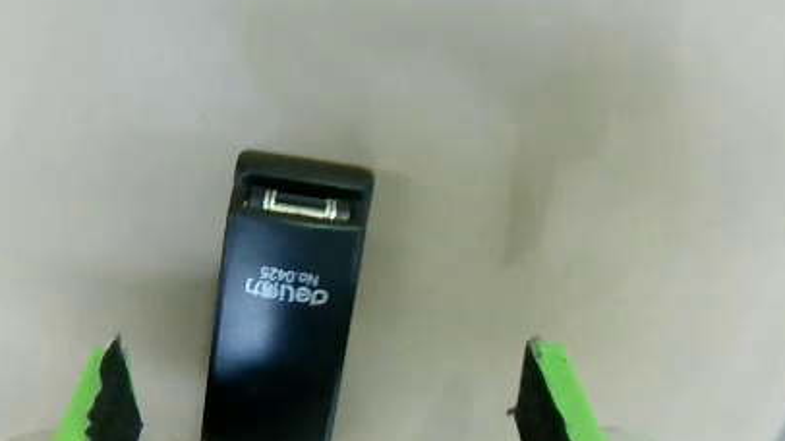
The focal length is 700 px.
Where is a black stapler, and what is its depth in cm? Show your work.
Position in the image: (277, 378)
Opposite edges: (209, 367), (339, 385)
Size in the image = sqrt((339 - 209)**2 + (385 - 367)**2) = 131 px
True size ~ 2.7 cm
Distance = focal length * true size / size in the image = 700 * 2.7 / 131 = 14.4 cm
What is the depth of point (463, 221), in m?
0.170
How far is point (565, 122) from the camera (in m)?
0.162
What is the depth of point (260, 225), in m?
0.136
